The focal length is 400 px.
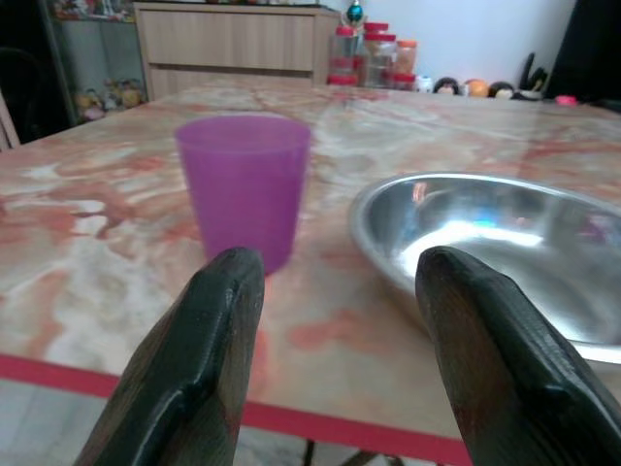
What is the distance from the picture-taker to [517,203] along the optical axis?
0.269 m

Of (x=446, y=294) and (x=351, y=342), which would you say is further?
(x=351, y=342)

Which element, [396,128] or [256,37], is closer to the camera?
[396,128]

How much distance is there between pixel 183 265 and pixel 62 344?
80 millimetres

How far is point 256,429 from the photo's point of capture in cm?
17.1

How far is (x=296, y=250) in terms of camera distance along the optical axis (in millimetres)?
272

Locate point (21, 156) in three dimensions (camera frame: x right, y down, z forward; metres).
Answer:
(-0.311, -0.083, 0.414)

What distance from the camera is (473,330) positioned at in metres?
0.071

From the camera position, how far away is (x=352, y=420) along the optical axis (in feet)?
0.530

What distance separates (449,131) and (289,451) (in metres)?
0.773

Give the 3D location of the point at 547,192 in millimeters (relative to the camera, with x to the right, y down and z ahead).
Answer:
(154, -28, 260)

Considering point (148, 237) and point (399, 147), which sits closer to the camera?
point (148, 237)

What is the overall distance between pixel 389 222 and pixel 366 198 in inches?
0.90

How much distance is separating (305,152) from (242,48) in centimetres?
115.7

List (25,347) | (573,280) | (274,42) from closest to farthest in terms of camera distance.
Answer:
1. (25,347)
2. (573,280)
3. (274,42)

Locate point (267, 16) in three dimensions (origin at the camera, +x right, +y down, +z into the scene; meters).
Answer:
(-0.142, -0.650, 1.163)

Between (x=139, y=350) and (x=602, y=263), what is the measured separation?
258 millimetres

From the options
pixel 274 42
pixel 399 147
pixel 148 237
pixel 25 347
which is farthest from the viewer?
pixel 274 42

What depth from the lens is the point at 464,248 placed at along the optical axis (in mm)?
265

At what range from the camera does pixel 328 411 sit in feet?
0.538

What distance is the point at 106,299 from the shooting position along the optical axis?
0.718ft

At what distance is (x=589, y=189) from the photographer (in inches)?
16.16

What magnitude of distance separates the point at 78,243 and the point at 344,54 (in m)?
1.365
